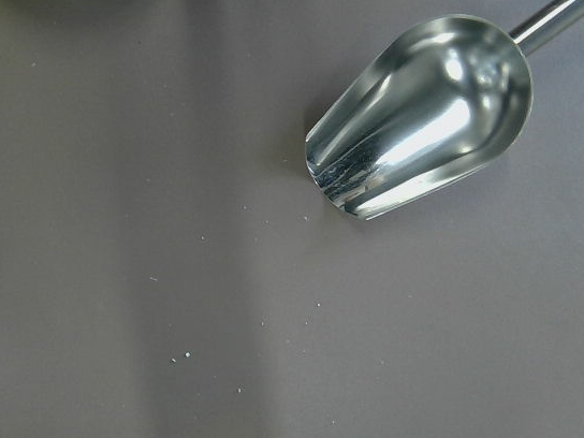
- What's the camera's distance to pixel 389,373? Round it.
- 36 centimetres
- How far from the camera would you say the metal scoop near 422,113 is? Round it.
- 32 centimetres
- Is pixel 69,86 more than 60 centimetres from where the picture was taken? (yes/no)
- No
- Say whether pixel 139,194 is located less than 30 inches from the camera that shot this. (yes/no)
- Yes
